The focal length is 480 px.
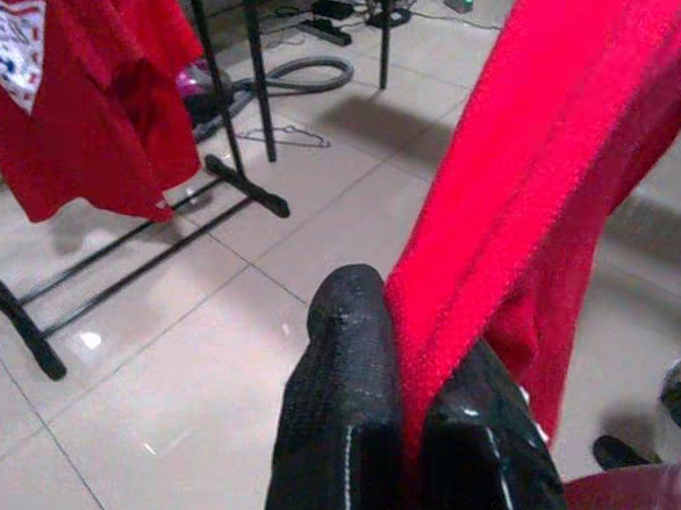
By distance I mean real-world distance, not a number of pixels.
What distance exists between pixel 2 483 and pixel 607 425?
1110 millimetres

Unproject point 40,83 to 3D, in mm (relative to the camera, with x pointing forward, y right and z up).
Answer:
(858, -541, 310)

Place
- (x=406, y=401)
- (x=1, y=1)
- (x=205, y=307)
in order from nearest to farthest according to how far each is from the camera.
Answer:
(x=406, y=401) → (x=1, y=1) → (x=205, y=307)

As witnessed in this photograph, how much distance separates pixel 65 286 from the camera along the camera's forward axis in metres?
1.168

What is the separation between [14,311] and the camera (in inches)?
43.11

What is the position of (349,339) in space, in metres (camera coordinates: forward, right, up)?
(0.063, 0.001, -0.011)

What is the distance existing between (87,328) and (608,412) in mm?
1095

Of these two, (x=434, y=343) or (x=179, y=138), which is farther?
(x=179, y=138)

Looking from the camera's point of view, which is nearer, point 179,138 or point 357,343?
point 357,343

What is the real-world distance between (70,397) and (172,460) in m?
0.273

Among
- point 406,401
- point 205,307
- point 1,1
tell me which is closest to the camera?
point 406,401

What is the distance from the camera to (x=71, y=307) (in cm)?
112.3

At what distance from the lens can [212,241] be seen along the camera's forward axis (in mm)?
1234

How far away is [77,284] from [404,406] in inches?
50.77

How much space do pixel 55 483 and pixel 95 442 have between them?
3.49 inches

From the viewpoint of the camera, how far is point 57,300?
1.141m

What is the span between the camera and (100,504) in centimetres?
83.9

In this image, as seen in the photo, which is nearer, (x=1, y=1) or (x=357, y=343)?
(x=357, y=343)

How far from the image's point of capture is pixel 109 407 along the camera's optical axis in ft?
3.113

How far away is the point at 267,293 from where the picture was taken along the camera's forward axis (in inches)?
43.46

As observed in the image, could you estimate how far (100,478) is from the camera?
866mm

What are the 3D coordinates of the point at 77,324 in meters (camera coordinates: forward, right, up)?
(1.086, -0.598, -0.159)

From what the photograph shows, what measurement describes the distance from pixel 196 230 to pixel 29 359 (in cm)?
47.2
